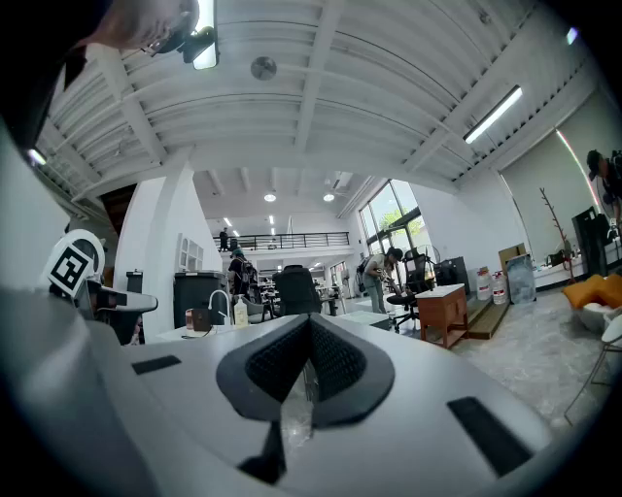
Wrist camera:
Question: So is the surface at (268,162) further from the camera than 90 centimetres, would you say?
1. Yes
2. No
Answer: 1

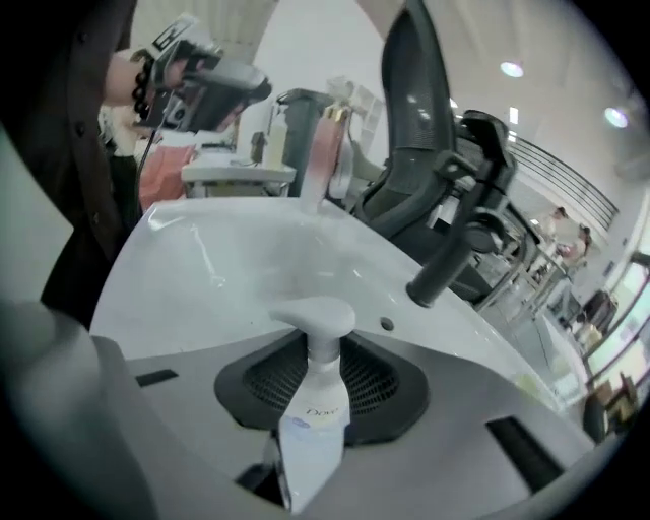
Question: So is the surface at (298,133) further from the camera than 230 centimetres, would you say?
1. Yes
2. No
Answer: 2

